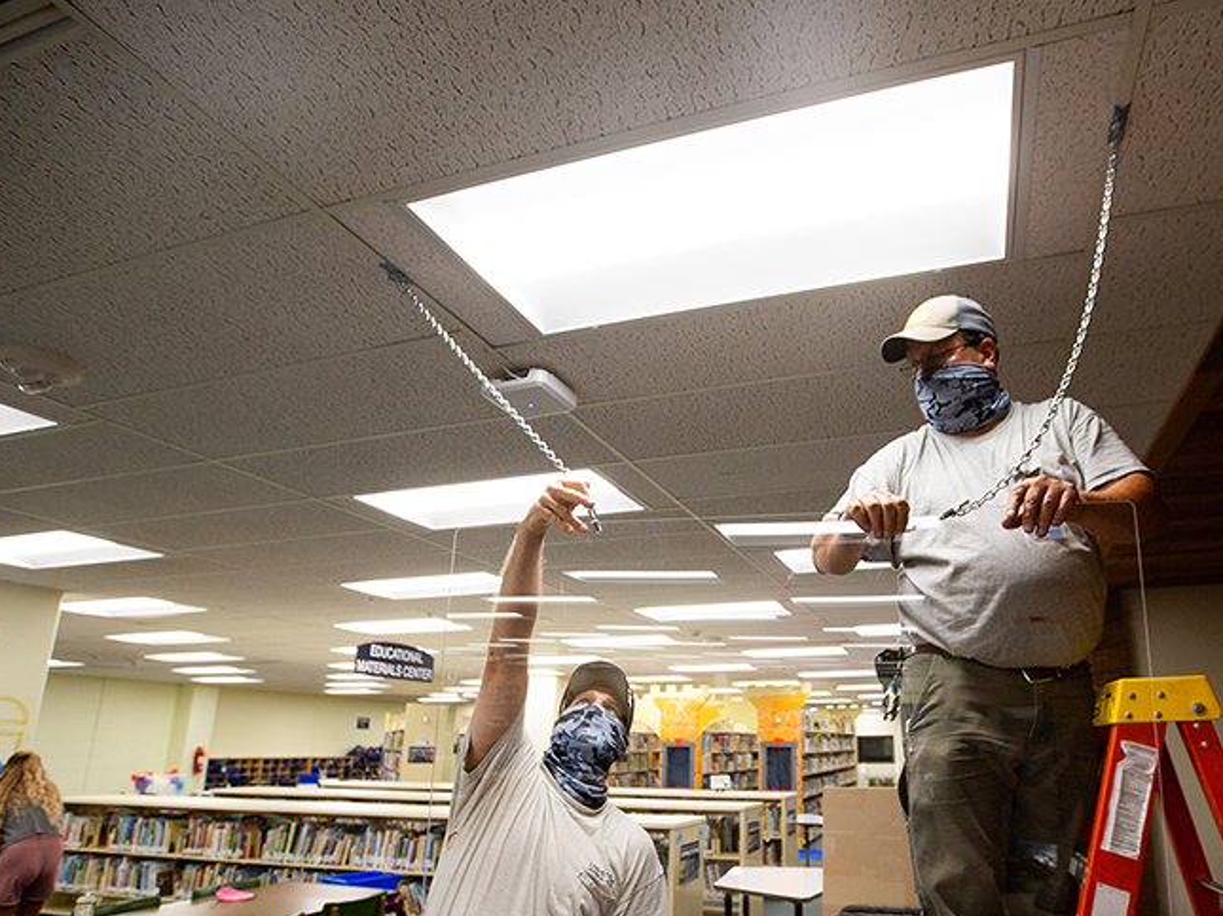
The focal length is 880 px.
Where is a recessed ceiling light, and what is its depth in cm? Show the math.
Position in the image: (751, 209)
Opposite edges: (467, 260), (1007, 158)
Apparent size = sqrt((1007 - 467)^2 + (260 - 158)^2) = 550 px
Actual size ≈ 135.2 cm
Depth = focal length * actual size / apparent size = 880 * 135.2 / 550 = 216.3 cm
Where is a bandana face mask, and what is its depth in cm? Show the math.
Position in the image: (960, 397)
Opposite edges: (914, 395), (1007, 397)
Apparent size = sqrt((1007 - 914)^2 + (397 - 395)^2) = 93 px
Actual size ≈ 17.3 cm
Depth = focal length * actual size / apparent size = 880 * 17.3 / 93 = 163.7 cm
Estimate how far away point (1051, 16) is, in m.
1.593
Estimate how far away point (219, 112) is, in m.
1.823
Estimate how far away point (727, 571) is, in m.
1.733
